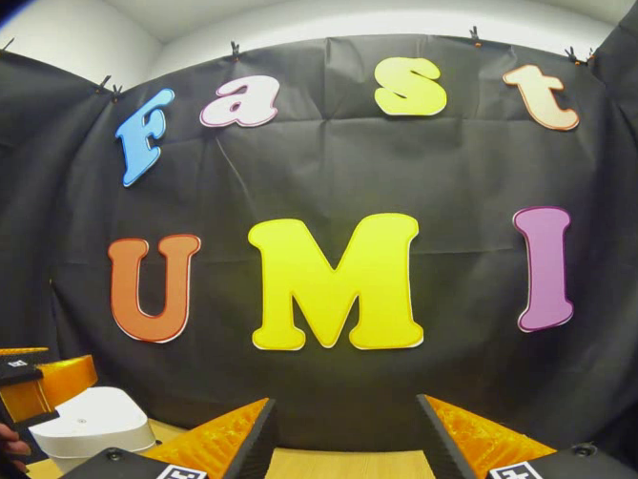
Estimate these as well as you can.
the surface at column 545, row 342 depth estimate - 53 cm
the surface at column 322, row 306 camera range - 63 cm
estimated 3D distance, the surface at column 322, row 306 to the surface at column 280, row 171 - 37 cm
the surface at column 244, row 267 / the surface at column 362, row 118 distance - 52 cm
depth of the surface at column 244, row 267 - 68 cm
